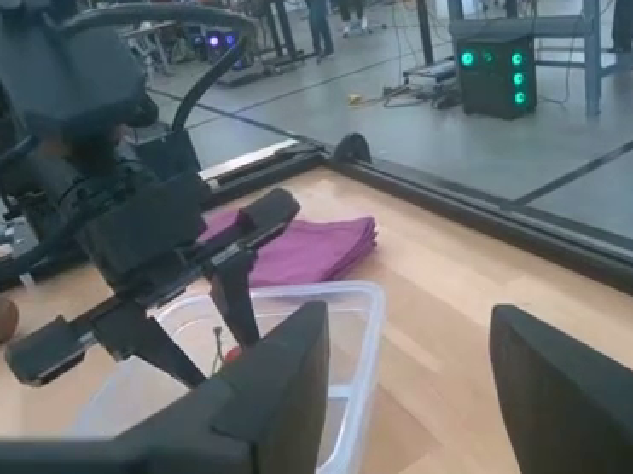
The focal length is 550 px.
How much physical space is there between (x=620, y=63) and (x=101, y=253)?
4019 millimetres

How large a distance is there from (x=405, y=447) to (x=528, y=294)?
0.185 metres

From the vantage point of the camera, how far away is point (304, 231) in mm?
617

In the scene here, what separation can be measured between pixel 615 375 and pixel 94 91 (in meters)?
0.248

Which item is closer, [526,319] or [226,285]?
[526,319]

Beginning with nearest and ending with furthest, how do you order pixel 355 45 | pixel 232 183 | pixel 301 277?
pixel 301 277 → pixel 232 183 → pixel 355 45

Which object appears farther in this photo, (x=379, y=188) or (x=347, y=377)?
(x=379, y=188)

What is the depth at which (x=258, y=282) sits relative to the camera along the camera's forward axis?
551 mm

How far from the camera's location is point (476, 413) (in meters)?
0.350

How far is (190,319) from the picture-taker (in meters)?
0.419

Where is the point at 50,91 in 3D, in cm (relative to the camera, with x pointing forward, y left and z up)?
(25.4, 11.7, 6.4)

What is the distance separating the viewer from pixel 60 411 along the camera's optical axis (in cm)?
47.0

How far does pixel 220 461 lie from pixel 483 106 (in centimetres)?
376.8

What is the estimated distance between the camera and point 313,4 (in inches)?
188.39

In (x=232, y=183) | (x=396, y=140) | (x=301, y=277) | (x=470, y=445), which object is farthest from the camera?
(x=396, y=140)

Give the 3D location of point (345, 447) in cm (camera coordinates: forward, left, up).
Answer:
(27.5, -1.5, -10.6)

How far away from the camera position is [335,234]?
23.00 inches

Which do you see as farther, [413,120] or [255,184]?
[413,120]

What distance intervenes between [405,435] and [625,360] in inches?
6.28

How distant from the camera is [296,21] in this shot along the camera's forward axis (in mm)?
4858

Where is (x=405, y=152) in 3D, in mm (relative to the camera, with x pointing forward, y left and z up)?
(3420, -555, 524)

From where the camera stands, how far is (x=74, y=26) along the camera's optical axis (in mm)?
256

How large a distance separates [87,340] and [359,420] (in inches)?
6.08
